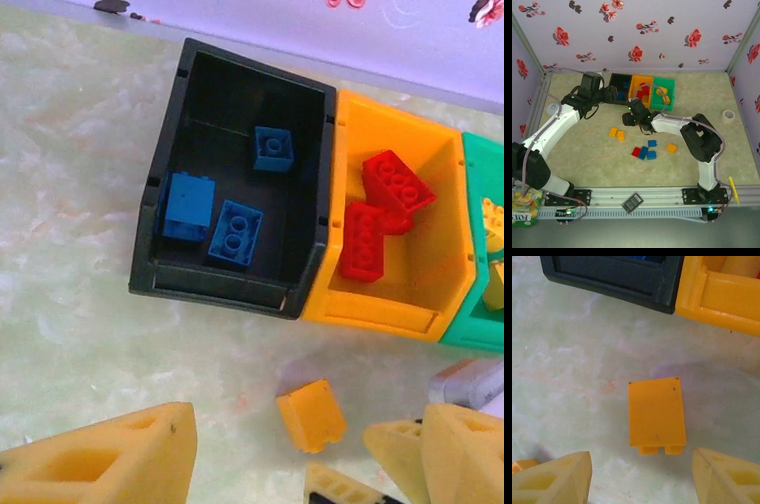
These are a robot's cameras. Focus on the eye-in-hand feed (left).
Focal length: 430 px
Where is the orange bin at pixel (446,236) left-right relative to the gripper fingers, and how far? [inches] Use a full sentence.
Laterally, the orange bin at pixel (446,236) lies away from the gripper tips by 4 in to the right.
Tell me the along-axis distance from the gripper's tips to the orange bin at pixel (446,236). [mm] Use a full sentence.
Along where the gripper points, the separation between its tips and the orange bin at pixel (446,236) is 253 mm.
